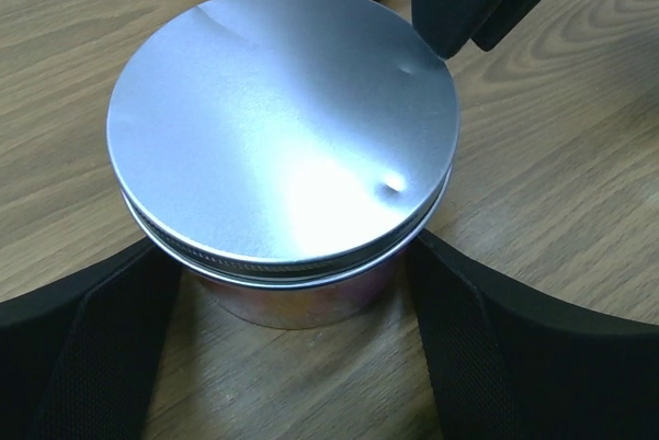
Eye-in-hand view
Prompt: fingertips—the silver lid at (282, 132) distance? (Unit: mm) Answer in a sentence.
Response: Measured from the fingertips, the silver lid at (282, 132) is 63 millimetres away.

